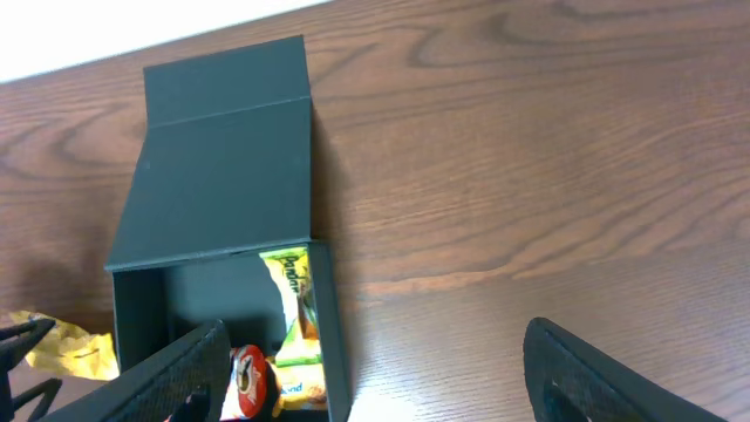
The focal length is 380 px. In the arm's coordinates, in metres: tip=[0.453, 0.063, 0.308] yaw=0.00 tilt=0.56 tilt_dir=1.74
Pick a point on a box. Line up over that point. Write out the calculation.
Box: at (217, 205)
Going straight down, the gripper lands at: (403, 277)
Gap right in the picture ≈ -0.180 m
Gap up in the picture ≈ 0.070 m
Picture right, in the arm's axes = (cos(yaw), sin(yaw)) = (cos(0.00), sin(0.00)) = (1.000, 0.000)
Picture up, in the arm's axes = (-sin(yaw), cos(yaw)) = (0.000, 1.000)
Move = gap right * picture right + gap up * picture up = -0.180 * (1.000, 0.000) + 0.070 * (0.000, 1.000) = (-0.180, 0.070) m
Goal = tip + move = (0.453, 0.063) + (-0.180, 0.070) = (0.273, 0.133) m
Length of the move = sqrt((-0.180)^2 + 0.070^2) = 0.193 m
Lined up already (within 0.02 m)? 0.193 >= 0.02, so no
